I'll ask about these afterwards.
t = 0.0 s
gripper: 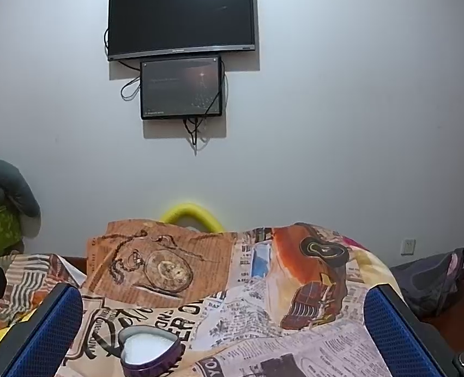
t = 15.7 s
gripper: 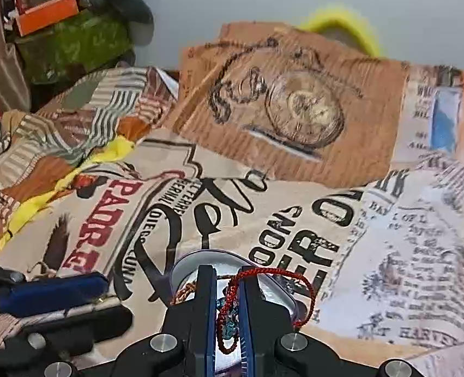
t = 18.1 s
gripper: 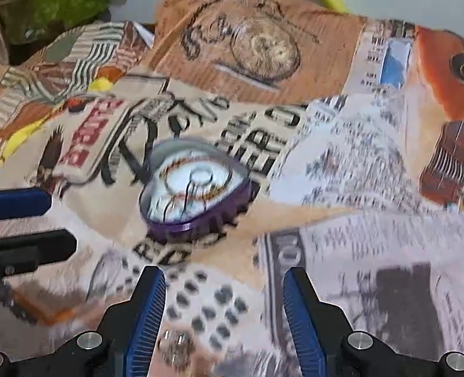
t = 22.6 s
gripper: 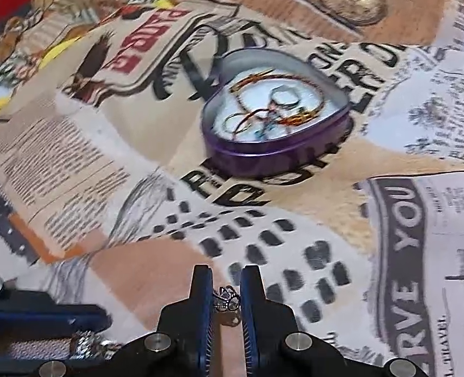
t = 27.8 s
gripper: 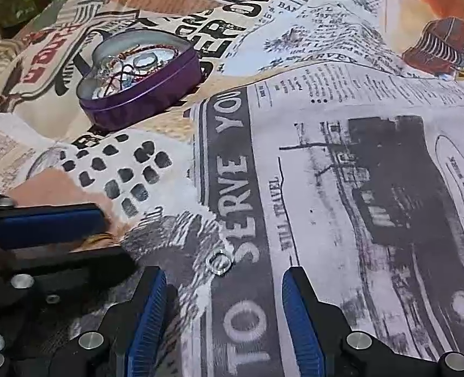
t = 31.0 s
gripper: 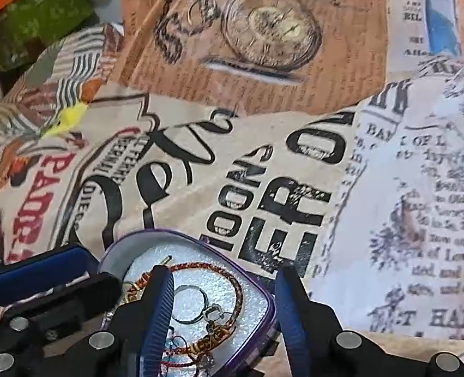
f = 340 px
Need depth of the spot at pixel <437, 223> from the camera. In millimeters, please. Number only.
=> 172
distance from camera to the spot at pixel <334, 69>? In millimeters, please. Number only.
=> 381
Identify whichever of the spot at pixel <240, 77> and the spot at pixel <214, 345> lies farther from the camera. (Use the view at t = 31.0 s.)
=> spot at pixel <240, 77>
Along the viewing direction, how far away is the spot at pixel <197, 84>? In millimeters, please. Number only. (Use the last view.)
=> 385
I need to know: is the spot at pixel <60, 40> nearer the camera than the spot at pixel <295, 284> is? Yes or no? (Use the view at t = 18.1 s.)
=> No.
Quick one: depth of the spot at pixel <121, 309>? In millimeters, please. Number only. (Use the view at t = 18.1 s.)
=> 91
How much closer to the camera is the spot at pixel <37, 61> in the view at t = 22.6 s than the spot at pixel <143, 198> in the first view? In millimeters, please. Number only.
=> 1118
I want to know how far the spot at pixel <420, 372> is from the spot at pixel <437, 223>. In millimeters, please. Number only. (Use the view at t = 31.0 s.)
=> 130
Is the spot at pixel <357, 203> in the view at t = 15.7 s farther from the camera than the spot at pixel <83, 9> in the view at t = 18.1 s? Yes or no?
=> No.
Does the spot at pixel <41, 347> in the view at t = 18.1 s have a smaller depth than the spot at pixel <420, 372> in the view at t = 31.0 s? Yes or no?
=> No.
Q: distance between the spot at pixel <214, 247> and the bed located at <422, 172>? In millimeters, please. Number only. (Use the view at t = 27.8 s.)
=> 126
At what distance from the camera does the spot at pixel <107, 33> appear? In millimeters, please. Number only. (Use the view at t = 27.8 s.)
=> 342
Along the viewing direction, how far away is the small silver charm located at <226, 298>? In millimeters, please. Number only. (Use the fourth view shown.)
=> 128
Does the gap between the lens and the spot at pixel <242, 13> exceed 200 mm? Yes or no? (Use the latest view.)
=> Yes.
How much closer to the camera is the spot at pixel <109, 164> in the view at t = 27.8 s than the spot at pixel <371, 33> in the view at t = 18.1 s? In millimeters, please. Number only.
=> 480
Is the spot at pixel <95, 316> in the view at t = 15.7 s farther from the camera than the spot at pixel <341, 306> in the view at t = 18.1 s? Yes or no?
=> No.
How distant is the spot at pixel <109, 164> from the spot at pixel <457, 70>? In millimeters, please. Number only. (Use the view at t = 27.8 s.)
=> 314
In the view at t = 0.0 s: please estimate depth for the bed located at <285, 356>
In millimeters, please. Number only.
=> 445
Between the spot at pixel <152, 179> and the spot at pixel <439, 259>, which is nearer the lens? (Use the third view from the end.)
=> spot at pixel <439, 259>
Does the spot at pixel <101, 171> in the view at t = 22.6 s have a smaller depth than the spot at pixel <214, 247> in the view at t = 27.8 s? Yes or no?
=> No.
